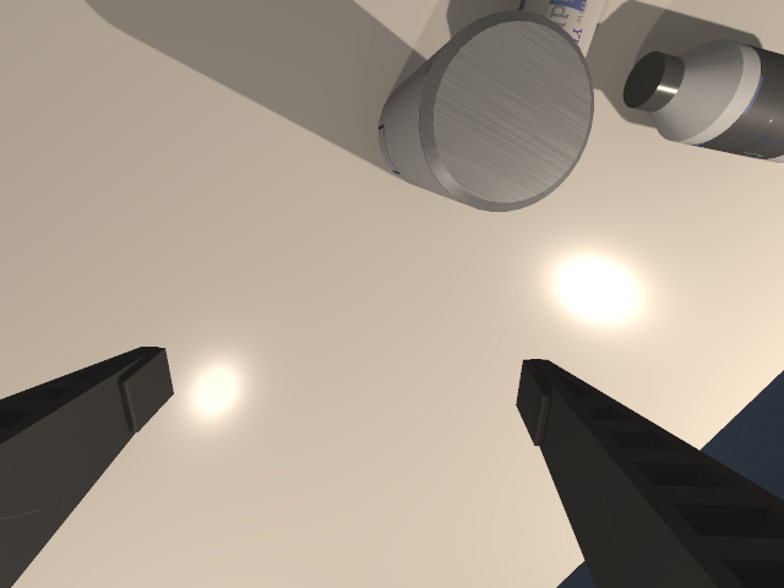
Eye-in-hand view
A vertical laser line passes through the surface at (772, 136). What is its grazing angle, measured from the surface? Approximately 48°.
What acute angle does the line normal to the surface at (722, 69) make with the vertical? Approximately 37°.
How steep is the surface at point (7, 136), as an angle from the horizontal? Approximately 0°.
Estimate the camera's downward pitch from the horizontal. Approximately 68°.
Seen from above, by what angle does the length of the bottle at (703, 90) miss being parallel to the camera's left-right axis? Approximately 9°.
